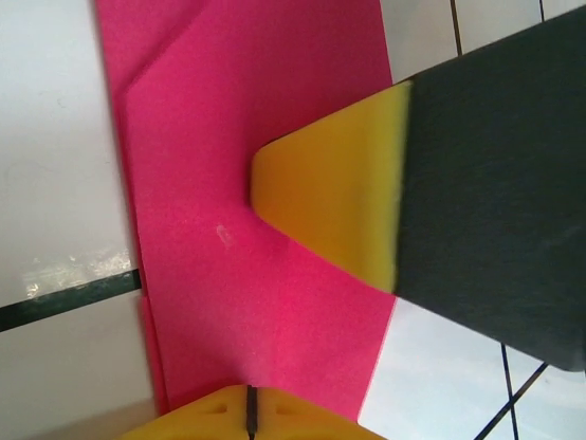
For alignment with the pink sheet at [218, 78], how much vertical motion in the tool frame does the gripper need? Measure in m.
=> 0.066 up
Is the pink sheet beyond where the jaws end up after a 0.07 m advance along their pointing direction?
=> no
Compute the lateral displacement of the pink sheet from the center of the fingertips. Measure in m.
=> 0.008 left
